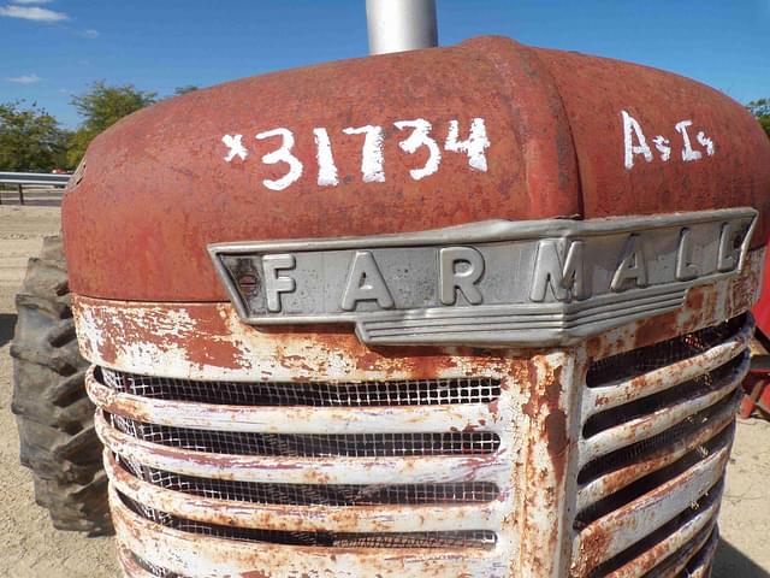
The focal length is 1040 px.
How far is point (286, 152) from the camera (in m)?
0.777
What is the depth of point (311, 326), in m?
0.789
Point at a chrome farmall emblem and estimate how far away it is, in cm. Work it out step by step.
Position in the image: (487, 276)
Edge pixels: (227, 290), (742, 261)
Apparent size = √((742 − 227)² + (290 − 261)²) = 516 px
Real size ≈ 38.1 cm
Depth = focal length × real size / apparent size = 1040 × 38.1 / 516 = 76.8 cm
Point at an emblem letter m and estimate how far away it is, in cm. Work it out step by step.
Position in the image: (558, 271)
Edge pixels: (554, 295), (564, 241)
Apparent size = √((564 − 554)² + (295 − 241)²) = 55 px
Real size ≈ 4.0 cm
Depth = focal length × real size / apparent size = 1040 × 4.0 / 55 = 75.6 cm
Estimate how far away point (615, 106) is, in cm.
82.4
